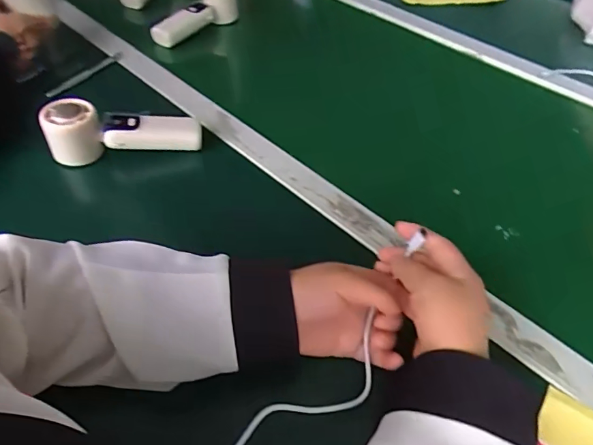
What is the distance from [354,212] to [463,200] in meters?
0.94

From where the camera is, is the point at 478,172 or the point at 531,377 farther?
the point at 478,172

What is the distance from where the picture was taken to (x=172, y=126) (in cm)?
54.2

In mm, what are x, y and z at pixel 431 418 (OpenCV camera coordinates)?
(82, 118, 282)

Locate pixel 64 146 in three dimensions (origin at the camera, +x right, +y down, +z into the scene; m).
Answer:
(-0.255, -0.083, 0.513)

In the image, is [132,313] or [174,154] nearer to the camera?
[132,313]

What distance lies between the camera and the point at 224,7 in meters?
0.80

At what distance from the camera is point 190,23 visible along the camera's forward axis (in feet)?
2.62

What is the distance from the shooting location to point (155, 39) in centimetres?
75.0

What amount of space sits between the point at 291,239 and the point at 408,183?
799 millimetres

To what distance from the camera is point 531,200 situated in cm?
131.1

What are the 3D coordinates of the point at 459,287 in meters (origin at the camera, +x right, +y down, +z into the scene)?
(0.115, 0.046, 0.330)

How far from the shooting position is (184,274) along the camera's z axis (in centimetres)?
35.6

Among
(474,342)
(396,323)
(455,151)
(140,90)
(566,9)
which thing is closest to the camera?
(474,342)

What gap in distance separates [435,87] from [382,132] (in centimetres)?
19.3

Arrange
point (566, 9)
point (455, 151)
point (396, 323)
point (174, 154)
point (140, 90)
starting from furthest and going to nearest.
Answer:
point (455, 151) → point (566, 9) → point (140, 90) → point (174, 154) → point (396, 323)

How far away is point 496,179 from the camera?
125.3cm

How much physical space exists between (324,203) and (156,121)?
8.66 inches

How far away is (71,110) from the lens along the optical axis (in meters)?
0.52

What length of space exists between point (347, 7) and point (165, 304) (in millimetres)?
750

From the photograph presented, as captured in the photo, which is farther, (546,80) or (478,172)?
(478,172)

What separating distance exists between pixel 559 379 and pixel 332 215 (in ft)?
0.80

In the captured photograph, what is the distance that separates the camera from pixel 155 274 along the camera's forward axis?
1.153ft
